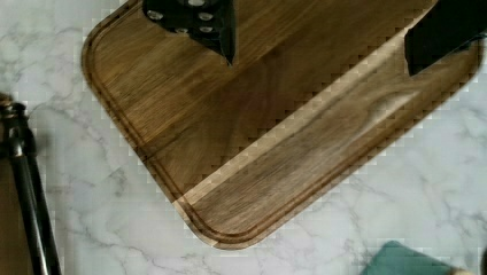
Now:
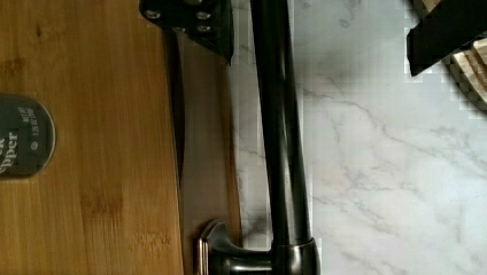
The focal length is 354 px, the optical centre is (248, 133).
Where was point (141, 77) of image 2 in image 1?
out of view
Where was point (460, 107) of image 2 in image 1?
[195, 238]
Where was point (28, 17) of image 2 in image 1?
out of view
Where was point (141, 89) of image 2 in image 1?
out of view
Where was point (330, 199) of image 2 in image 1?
out of view
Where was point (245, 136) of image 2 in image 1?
out of view
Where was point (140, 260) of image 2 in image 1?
out of view
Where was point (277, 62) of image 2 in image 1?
[40, 257]
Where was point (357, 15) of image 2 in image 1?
[125, 188]
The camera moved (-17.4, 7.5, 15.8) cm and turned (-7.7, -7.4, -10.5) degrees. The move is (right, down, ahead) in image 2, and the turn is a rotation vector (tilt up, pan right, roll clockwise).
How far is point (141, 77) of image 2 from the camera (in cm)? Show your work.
In image 1: out of view, so can't triangulate
Depth ≈ 16.5 cm
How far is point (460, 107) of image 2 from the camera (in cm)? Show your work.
In image 1: (195, 238)
Lens distortion: small
Without the rotation = (195, 238) rotated by (7.7, 7.4, 10.5) degrees = (229, 180)
Disparity in x = 229 - 460 = -231 px
Pixels from centre = 229 - 248 = -19 px
Depth = (focal length * move right - pixels from centre * move ahead) / disparity = (354 * (-17.4) - (-19) * 15.8) / (-231) = (-6159.6 - (-300.2)) / (-231) = -5859.4 / (-231) = 25.4 cm
